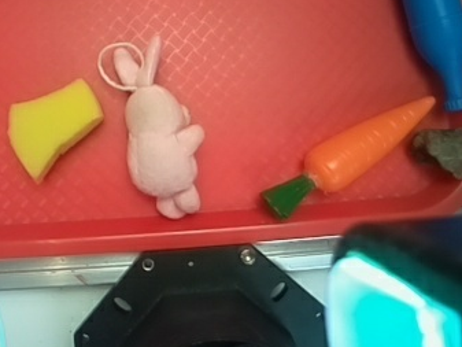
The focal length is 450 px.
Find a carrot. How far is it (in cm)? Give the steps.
Location: (343, 158)
Edge pixels: (338, 134), (364, 172)
Span in pixels = sqrt((364 - 338)^2 + (172 - 134)^2) = 46 px
Real span: about 2.7 cm
Distance = focal length * real span / span in pixels = 450 * 2.7 / 46 = 26.4 cm
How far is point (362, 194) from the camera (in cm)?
28.9
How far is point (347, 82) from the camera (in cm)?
29.2
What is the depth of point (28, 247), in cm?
26.8
